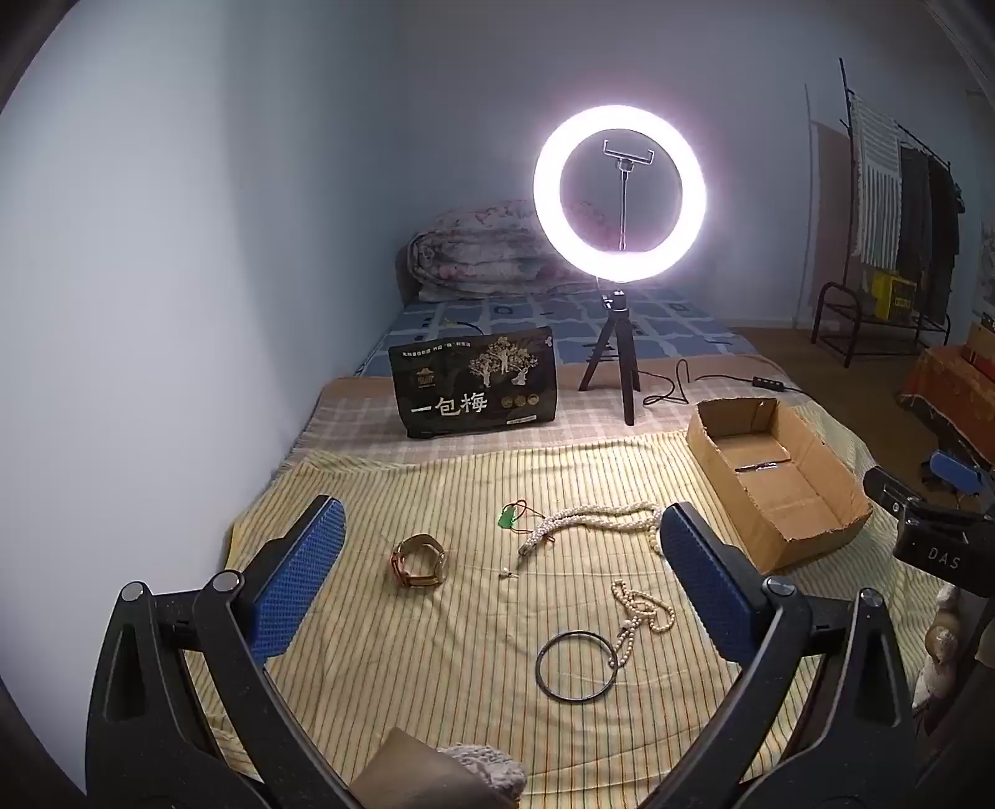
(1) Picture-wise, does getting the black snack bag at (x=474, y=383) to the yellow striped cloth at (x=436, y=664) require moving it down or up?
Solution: Down
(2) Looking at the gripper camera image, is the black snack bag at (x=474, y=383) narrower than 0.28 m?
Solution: Yes
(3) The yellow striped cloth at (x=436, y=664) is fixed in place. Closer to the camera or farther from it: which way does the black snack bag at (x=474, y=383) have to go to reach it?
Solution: Closer
